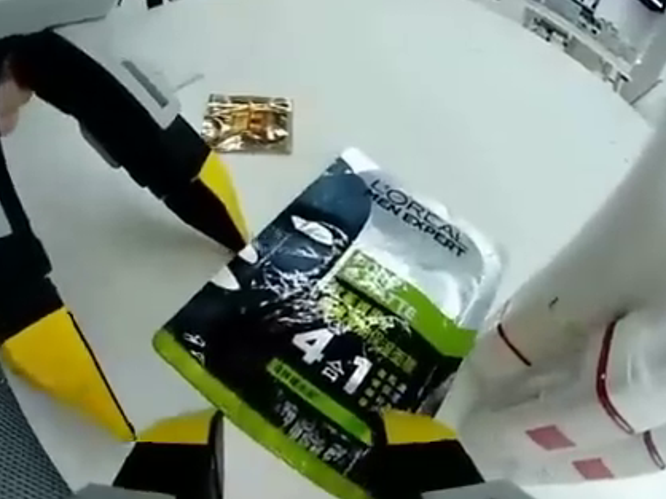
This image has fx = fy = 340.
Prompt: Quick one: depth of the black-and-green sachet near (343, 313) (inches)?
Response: 5.7 inches

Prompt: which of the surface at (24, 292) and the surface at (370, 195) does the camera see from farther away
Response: the surface at (370, 195)

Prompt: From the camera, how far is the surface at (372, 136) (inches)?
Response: 8.8 inches

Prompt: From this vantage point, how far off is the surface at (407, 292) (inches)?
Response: 6.2 inches

